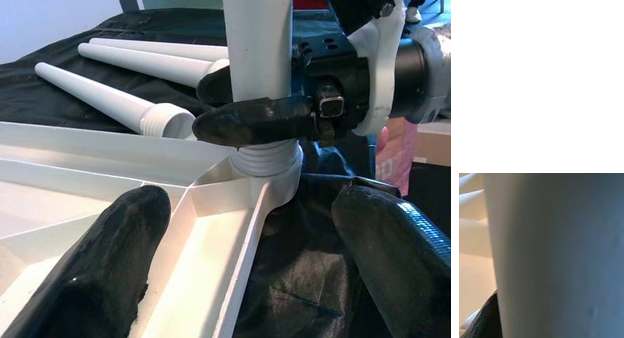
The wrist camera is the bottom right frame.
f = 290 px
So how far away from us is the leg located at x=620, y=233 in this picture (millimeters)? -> 45 mm.
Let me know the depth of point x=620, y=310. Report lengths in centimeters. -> 5.0 cm.
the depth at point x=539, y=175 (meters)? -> 0.045 m.
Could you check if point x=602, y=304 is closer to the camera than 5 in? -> Yes.
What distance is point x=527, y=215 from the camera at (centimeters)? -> 4.9 cm.
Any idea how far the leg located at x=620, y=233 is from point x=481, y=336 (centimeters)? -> 3.7 cm.
